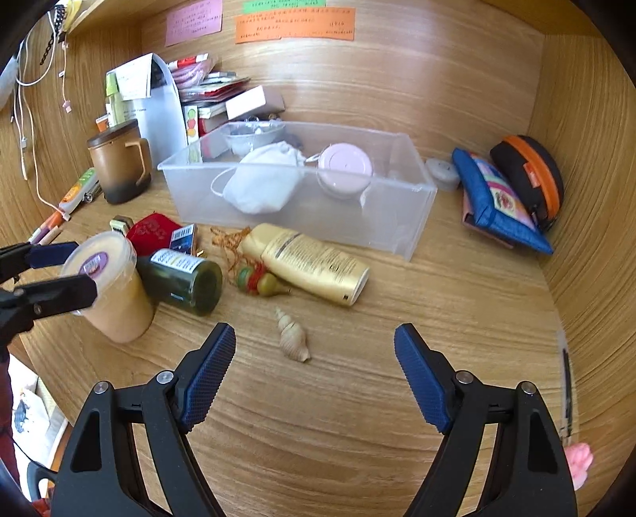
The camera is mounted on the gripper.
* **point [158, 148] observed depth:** 334mm
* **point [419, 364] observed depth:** 81mm
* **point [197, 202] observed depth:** 222mm
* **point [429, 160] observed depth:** 344mm
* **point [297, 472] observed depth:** 99mm
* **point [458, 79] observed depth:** 248mm
